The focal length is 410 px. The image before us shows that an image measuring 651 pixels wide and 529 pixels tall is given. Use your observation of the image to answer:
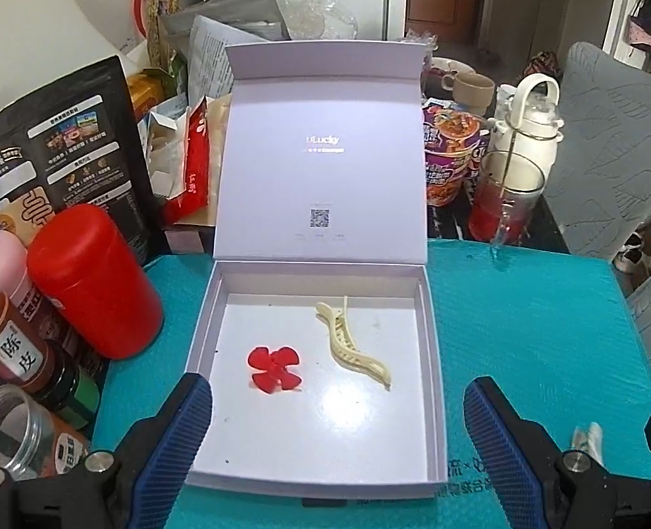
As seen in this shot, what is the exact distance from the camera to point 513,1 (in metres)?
2.52

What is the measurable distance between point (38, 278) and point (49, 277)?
16 mm

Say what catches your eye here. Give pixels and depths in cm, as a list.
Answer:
- teal padded mat [534, 326]: 41.3 cm
- red flower-shaped plastic clip [274, 369]: 37.1 cm
- open pale lilac cardboard box [320, 458]: 33.3 cm

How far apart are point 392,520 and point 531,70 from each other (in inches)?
99.96

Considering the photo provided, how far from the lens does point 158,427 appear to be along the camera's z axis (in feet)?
0.28

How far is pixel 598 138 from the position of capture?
2.205 ft

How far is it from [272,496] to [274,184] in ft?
1.02

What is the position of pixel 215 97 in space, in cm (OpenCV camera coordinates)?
(-15.9, -24.1, 53.5)

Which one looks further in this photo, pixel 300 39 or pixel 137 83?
pixel 300 39

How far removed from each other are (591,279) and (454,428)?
278 millimetres

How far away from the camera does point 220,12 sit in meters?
0.50

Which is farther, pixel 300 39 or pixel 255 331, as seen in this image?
pixel 300 39

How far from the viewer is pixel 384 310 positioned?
1.434ft

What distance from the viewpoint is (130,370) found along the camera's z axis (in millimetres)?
396

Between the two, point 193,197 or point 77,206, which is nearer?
point 77,206

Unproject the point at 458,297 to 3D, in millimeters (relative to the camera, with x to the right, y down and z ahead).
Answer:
(152, 38, 445)

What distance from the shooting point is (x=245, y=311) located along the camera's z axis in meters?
0.44

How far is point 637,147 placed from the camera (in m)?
0.57
